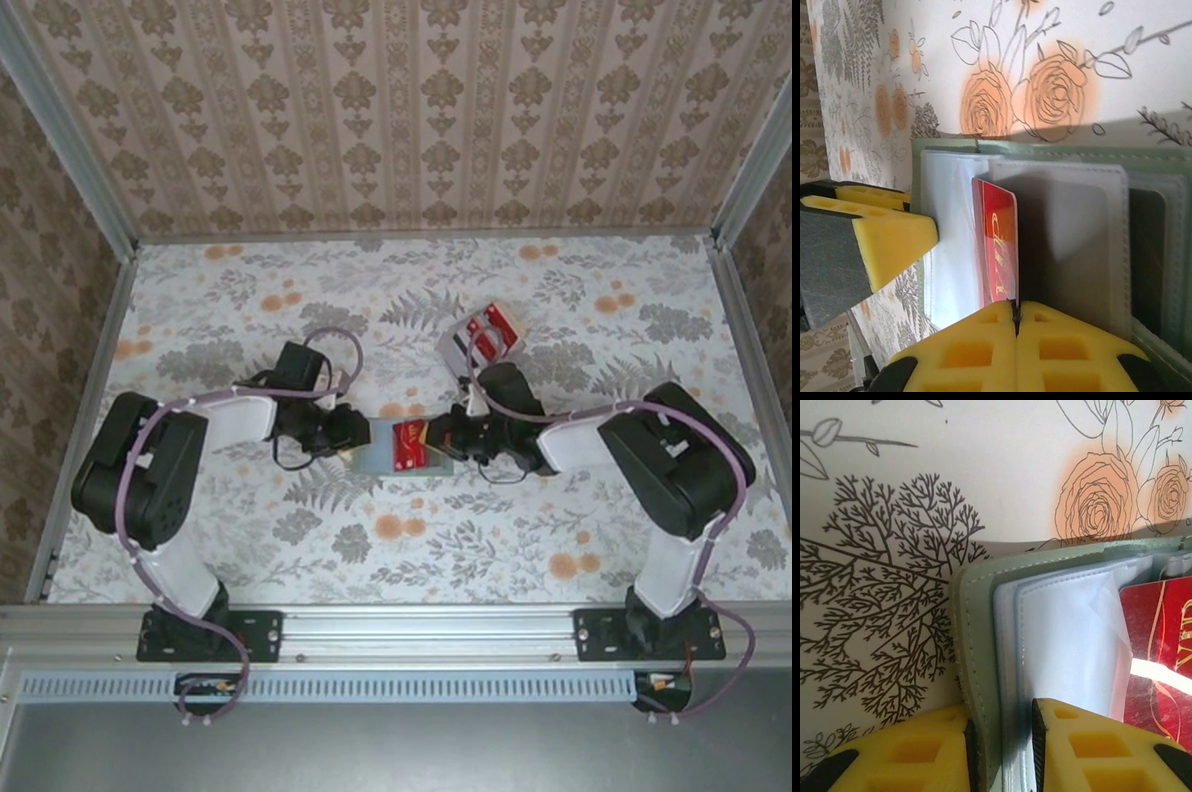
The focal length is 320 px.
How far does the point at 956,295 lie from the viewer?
16.1 cm

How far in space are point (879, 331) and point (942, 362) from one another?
37.7 cm

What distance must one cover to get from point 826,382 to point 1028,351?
78.2 centimetres

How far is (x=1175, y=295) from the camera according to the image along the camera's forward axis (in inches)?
2.88

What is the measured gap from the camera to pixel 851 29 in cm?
29.7

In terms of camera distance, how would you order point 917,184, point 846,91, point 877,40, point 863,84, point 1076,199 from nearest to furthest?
point 1076,199, point 917,184, point 877,40, point 863,84, point 846,91

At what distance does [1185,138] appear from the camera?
0.07 metres

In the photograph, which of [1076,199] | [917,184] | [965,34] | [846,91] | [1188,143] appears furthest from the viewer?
[846,91]

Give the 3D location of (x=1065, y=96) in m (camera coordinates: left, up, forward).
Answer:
(-0.021, 0.030, 0.095)

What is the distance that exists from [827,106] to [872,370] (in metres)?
0.38

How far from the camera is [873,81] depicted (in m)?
0.26

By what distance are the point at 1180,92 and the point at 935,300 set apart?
0.16m

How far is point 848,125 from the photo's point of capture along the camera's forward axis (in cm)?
37.1

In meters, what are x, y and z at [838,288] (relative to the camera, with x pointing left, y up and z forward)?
(0.069, -0.041, 0.145)

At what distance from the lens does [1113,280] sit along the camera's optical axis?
8.2cm

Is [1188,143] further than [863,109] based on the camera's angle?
No

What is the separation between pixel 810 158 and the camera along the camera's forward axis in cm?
59.7

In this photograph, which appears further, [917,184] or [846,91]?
[846,91]

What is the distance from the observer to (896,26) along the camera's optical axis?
7.92 inches

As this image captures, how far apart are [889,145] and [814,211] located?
0.12 metres

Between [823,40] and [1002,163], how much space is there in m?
0.43

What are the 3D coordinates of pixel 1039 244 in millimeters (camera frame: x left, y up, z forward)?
(-15, -16, 107)

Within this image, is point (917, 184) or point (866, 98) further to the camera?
point (866, 98)
